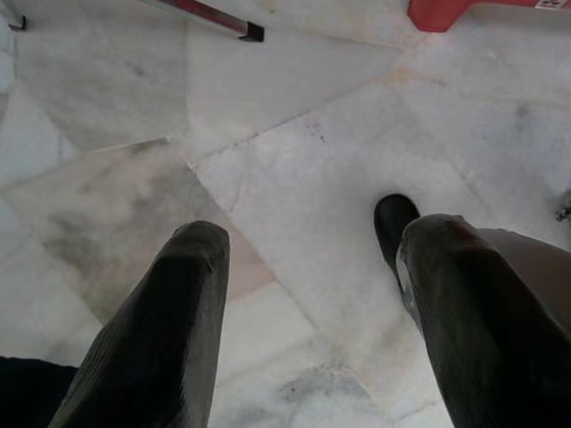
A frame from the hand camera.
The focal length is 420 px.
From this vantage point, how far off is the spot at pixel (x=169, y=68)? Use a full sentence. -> The distance from the camera to the spot at pixel (x=169, y=68) is 65.0 cm.
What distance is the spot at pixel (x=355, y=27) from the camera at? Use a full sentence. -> The picture puts the spot at pixel (x=355, y=27) at a depth of 60.7 cm.
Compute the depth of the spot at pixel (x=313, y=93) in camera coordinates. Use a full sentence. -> The estimated depth of the spot at pixel (x=313, y=93) from the camera is 62.4 cm.
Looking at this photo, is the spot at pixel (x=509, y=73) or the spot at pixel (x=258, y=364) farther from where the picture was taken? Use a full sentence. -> Of the spot at pixel (x=509, y=73) and the spot at pixel (x=258, y=364), the more distant from the viewpoint is the spot at pixel (x=258, y=364).
